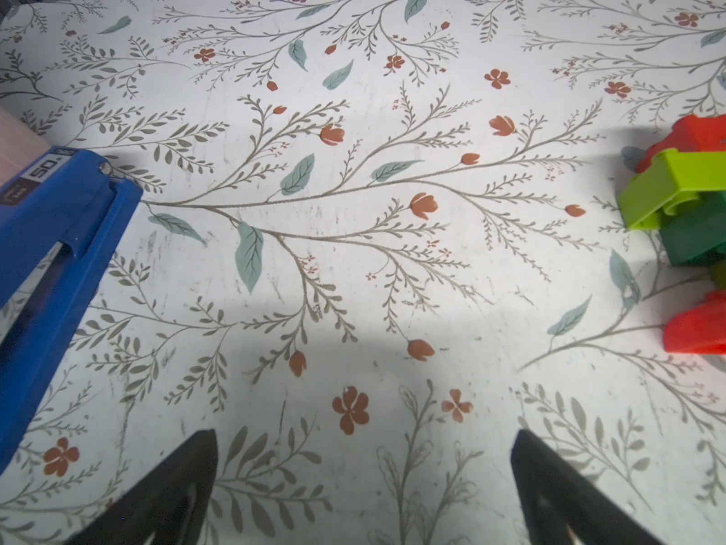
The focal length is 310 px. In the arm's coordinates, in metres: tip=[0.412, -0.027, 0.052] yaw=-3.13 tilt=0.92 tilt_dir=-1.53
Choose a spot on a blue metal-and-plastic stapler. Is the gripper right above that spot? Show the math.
Blue metal-and-plastic stapler: pixel (20, 283)
Going straight down, the gripper lands at: (362, 441)
Gap right in the picture ≈ -0.147 m
Gap up in the picture ≈ 0.058 m
Picture right, in the arm's axes = (cos(yaw), sin(yaw)) = (cos(-3.13), sin(-3.13)) = (-1.000, -0.012)
Picture up, in the arm's axes = (-sin(yaw), cos(yaw)) = (0.012, -1.000)
Move = gap right × picture right + gap up × picture up = -0.147 × (-1.000, -0.012) + 0.058 × (0.012, -1.000) = (0.148, -0.056) m
Target = tip + move = (0.412, -0.027) + (0.148, -0.056) = (0.560, -0.083) m
Distance to move = √(0.148² + (-0.056)²) = 0.158 m
Lined up (within 0.02 m)? 0.158 ≥ 0.02, so no
